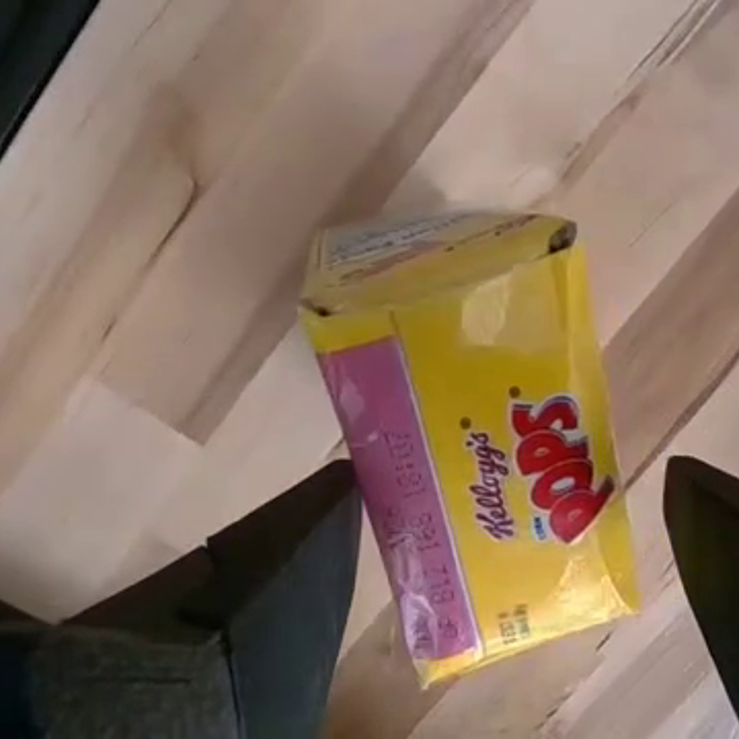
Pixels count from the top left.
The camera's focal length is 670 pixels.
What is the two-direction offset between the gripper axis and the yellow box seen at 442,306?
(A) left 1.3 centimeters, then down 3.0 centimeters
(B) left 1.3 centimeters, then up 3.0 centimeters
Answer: (B) left 1.3 centimeters, then up 3.0 centimeters
